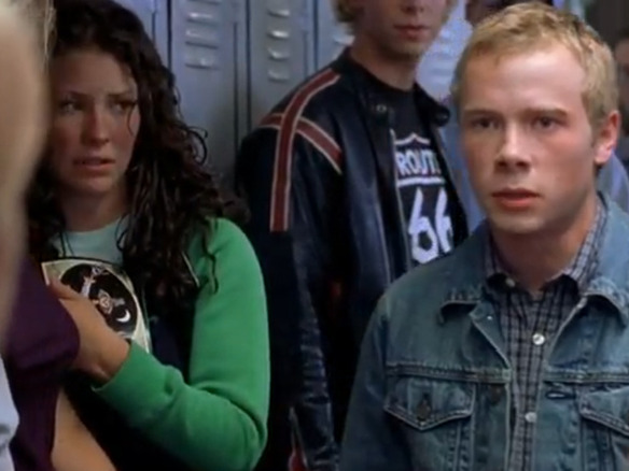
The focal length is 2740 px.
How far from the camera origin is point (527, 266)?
289 cm

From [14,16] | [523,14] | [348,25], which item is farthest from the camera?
[348,25]

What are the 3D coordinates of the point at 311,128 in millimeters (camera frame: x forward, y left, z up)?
(4125, 4, 162)

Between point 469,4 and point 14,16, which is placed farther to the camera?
point 469,4

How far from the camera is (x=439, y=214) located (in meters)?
4.30

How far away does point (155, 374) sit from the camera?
10.5 feet

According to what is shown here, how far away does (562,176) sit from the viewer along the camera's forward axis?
286cm

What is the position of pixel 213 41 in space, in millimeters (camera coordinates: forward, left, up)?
(4557, 168, 324)

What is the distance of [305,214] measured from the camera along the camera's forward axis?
405 cm

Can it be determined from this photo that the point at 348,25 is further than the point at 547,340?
Yes

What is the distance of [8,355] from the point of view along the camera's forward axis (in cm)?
249

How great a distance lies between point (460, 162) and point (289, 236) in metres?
0.53

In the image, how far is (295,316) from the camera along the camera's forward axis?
3981 millimetres

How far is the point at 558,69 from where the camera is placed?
9.54 ft

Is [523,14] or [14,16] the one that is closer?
[14,16]

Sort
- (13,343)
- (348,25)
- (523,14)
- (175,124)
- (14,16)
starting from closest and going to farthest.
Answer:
1. (14,16)
2. (13,343)
3. (523,14)
4. (175,124)
5. (348,25)

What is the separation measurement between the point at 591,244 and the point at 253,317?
0.65 metres

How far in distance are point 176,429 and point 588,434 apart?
2.15ft

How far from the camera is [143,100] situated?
11.5 ft

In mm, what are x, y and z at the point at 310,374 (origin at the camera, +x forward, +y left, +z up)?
(3984, 5, -203)

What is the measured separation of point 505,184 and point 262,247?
4.04 ft

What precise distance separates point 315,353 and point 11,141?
2.65 meters

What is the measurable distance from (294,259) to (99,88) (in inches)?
25.3
